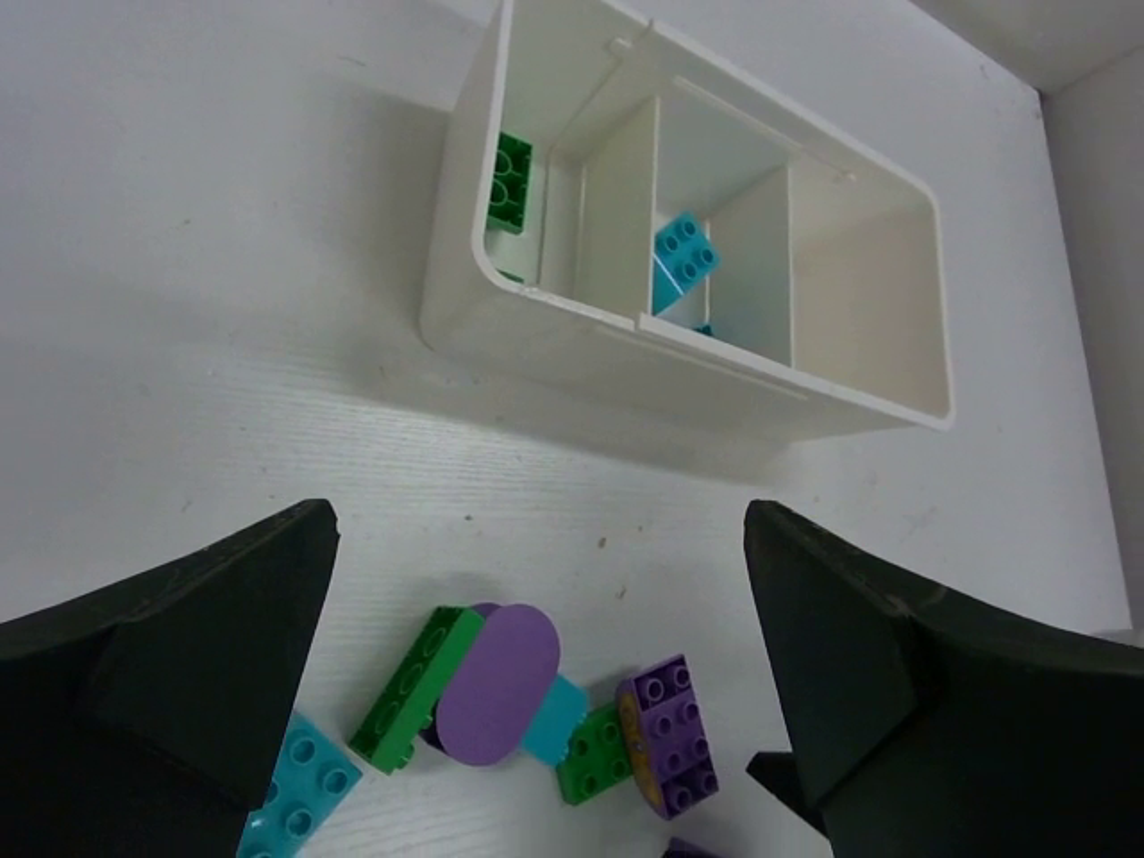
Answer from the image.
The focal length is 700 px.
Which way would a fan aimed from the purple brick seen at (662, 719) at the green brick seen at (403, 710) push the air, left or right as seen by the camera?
Left

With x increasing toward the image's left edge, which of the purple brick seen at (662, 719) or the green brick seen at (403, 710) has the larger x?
The green brick

